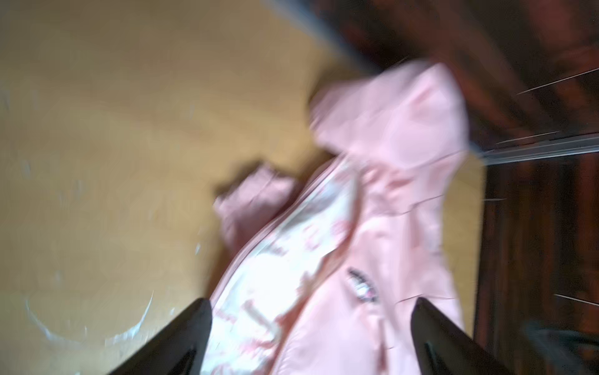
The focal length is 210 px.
Prompt: How much is the distance from point <493, 330> to point <194, 266> in millimetres? Number only.
Response: 790

Prompt: Along the viewing direction, how far away is point <194, 266> in millimetres? Number only.
Response: 255

Prompt: Is point <493, 330> nearer to the camera than point <143, 270>, or the other way round?
Response: point <143, 270>

Prompt: Guess how far point <182, 130> is from the lens. (in millimetres) Number only.
Response: 253

Prompt: Is point <533, 217> or point <303, 342> the nearer one?
Response: point <303, 342>

Prompt: How far into the scene is point <106, 202>, counting from the camera in millimetres? Number only.
Response: 218

Prompt: I need the actual distance from point <533, 217> to point <143, 270>, not the on-screen one. (in millimetres) Number only.
Response: 878

Prompt: how far apart point <106, 202> and point <303, 342>
(in millimetres) Number only.
Response: 275

